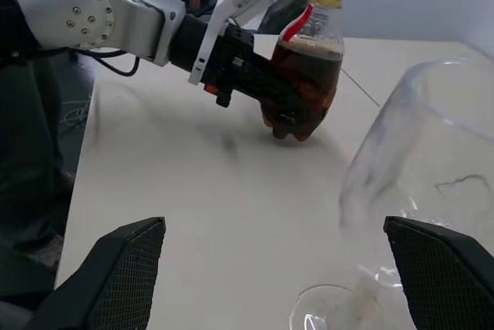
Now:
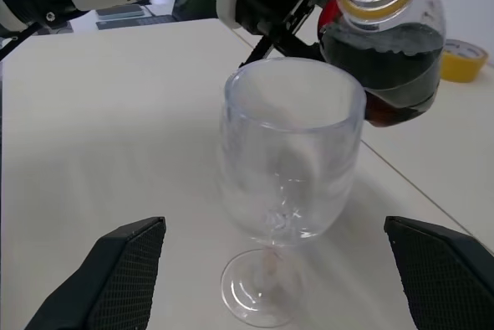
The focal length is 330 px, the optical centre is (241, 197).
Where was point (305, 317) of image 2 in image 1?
out of view
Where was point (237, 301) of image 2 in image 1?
out of view
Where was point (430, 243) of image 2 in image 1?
on the gripper
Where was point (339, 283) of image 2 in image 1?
out of view
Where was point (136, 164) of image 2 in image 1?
[212, 164]
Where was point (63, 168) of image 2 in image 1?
[138, 154]
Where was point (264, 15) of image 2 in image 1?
moved
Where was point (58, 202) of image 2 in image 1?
[129, 187]
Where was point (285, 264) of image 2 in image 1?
[366, 309]
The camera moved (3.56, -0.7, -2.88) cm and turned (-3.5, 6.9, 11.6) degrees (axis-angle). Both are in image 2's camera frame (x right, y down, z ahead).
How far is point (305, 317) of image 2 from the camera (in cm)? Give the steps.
In image 1: out of view, so can't triangulate
Depth: about 24.2 cm
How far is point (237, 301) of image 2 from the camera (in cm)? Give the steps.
In image 1: out of view, so can't triangulate
Depth: about 24.7 cm
